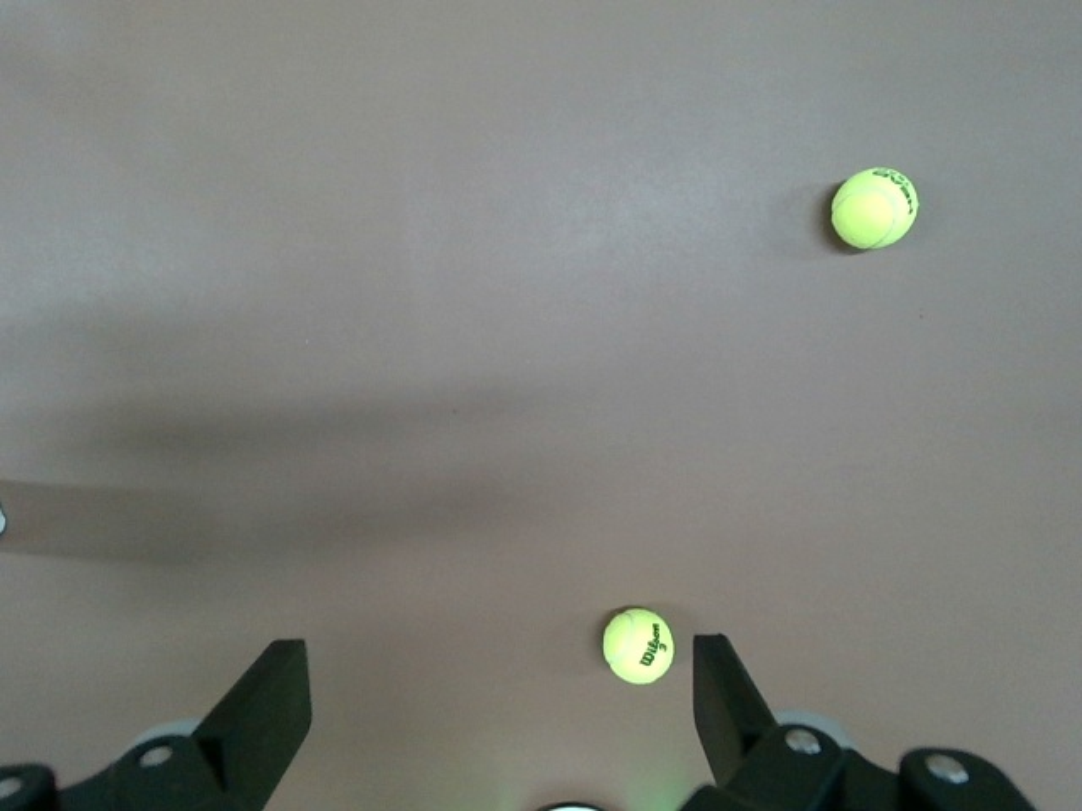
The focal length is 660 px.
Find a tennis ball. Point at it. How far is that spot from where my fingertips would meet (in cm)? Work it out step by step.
Where the fingertips would meet: at (502, 646), depth ≈ 16.4 cm
Tennis ball: at (873, 210), depth ≈ 53.9 cm
Ahead = object depth − fingertip depth = 53.9 − 16.4 = 37.5 cm
Right of the fingertips ≈ 28.3 cm
Down from the fingertips ≈ -22.4 cm
Total distance = √(ahead² + right² + down²) = √(37.5² + 28.3² + (-22.4)²) = 52.0 cm
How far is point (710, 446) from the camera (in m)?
0.63
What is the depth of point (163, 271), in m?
0.61
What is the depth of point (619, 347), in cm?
61.7
